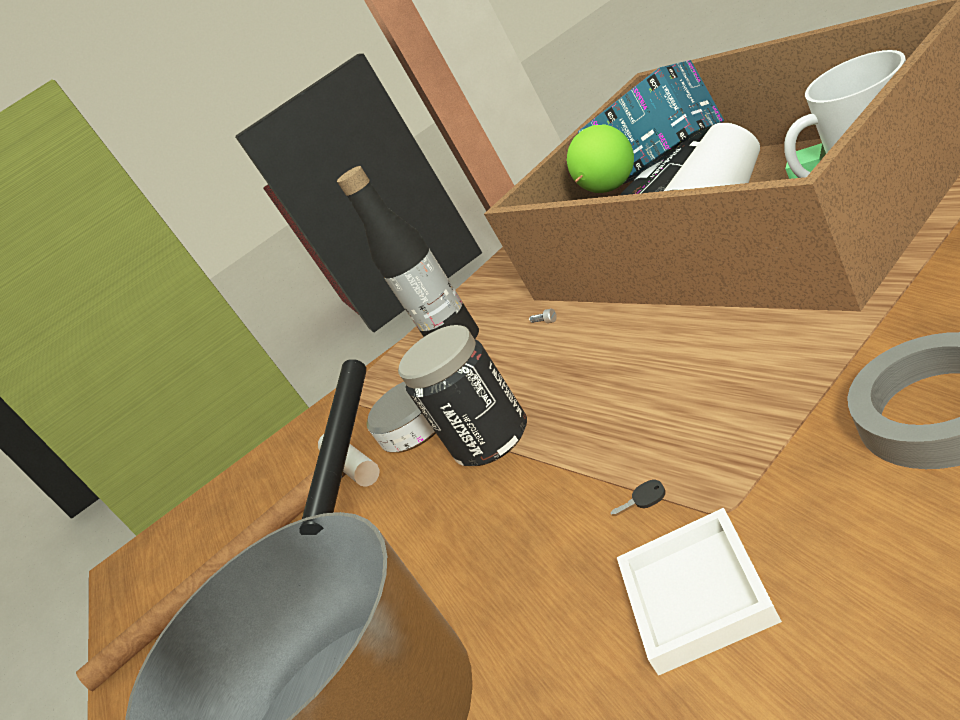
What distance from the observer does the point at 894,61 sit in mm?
811

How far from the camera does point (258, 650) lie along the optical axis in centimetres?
68.2

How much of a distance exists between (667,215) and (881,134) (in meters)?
0.179

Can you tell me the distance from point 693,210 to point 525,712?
1.403ft

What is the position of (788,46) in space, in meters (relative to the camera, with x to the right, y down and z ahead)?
(0.321, -0.326, 0.924)

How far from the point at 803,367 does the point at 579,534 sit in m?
0.217

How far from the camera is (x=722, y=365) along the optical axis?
0.742 m

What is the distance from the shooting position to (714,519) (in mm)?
590

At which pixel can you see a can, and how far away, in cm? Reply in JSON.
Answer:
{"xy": [398, 422], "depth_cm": 87.8}

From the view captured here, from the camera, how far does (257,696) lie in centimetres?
68.0

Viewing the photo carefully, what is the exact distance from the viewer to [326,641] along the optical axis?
708mm

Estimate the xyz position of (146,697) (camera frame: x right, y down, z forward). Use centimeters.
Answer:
(-22.4, 22.7, 59.7)

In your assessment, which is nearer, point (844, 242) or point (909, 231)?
point (844, 242)

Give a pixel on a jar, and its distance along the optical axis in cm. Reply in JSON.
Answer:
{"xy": [463, 396], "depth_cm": 76.3}

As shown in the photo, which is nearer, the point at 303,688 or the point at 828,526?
the point at 828,526

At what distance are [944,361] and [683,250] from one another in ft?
0.836

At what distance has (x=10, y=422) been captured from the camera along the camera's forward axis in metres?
3.077

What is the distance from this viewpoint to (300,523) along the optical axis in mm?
657
